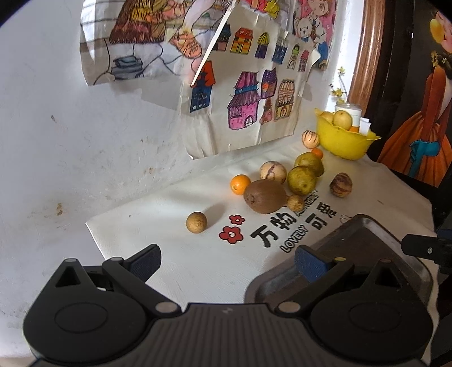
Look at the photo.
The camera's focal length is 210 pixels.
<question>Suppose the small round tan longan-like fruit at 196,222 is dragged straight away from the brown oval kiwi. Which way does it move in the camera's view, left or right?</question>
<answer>left</answer>
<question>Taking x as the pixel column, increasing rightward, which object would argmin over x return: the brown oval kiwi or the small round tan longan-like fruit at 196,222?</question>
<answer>the small round tan longan-like fruit</answer>
